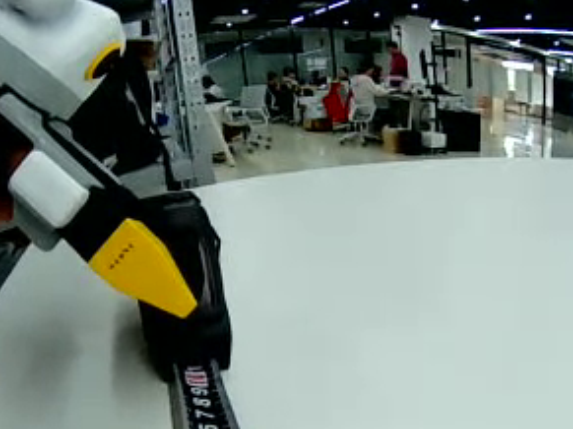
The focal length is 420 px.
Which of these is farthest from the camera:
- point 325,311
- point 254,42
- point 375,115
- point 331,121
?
point 254,42

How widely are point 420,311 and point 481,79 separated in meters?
6.47

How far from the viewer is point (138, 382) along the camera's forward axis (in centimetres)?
19.4

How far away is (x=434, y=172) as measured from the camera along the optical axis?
0.61 m

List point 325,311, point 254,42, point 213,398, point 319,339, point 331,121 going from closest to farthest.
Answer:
point 213,398 → point 319,339 → point 325,311 → point 331,121 → point 254,42

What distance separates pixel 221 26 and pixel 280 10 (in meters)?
0.91

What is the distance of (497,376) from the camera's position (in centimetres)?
18.3

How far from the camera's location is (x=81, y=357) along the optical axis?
216 mm

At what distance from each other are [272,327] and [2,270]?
1.41 meters

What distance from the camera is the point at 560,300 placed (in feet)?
0.82

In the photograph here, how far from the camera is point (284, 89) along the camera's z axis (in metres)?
5.83

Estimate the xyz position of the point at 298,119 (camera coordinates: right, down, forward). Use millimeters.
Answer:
(181, -1356, 5783)

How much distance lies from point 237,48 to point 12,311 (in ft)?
20.34

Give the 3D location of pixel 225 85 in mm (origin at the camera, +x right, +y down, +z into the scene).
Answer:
(-833, -1911, 5851)

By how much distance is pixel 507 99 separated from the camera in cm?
553.3

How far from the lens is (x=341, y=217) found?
0.42 metres

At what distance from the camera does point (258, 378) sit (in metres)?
0.19

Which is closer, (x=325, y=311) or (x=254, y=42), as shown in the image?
(x=325, y=311)

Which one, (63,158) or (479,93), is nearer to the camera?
(63,158)

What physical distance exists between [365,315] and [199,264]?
4.24 inches

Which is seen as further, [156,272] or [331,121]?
[331,121]

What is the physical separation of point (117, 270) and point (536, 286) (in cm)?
28.1

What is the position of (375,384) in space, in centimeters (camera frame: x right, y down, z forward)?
(4.4, 8.0, 18.6)
